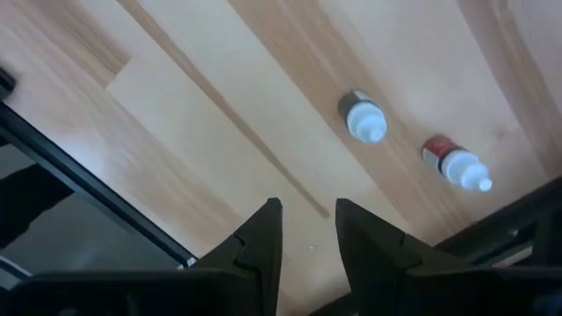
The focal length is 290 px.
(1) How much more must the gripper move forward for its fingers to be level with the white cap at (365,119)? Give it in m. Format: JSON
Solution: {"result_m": 0.040}
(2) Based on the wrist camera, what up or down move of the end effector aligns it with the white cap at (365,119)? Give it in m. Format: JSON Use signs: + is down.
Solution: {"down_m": -0.025}
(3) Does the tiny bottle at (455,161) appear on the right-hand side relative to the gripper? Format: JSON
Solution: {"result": true}
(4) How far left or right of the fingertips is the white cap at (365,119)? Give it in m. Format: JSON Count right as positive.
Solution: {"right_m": 0.030}
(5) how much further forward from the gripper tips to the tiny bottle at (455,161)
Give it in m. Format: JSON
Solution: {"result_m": 0.043}
